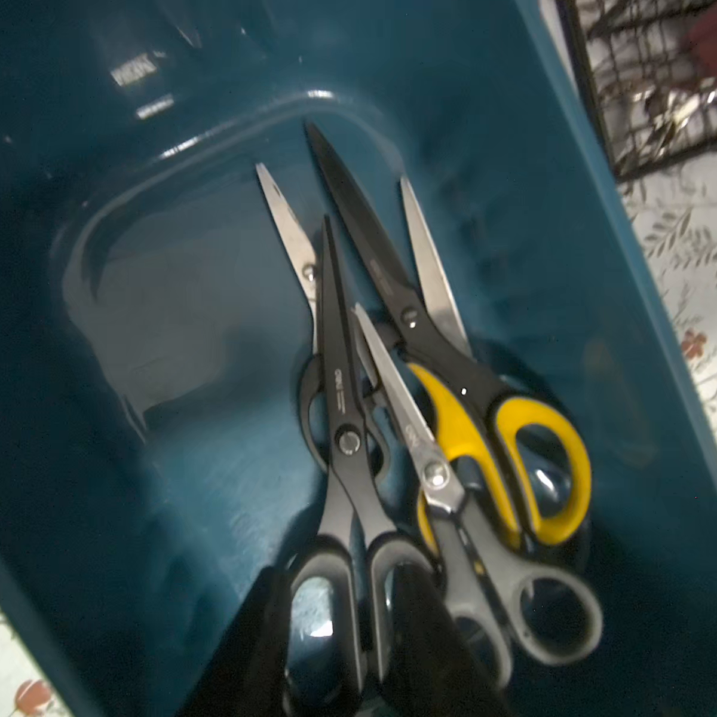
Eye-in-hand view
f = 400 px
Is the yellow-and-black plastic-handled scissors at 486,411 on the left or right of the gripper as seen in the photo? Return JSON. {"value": "right"}
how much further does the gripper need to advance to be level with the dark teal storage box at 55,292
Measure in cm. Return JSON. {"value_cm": 6.4}
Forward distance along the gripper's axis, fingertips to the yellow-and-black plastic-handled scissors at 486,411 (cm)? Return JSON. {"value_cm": 5.1}
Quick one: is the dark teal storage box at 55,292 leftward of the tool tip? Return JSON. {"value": true}
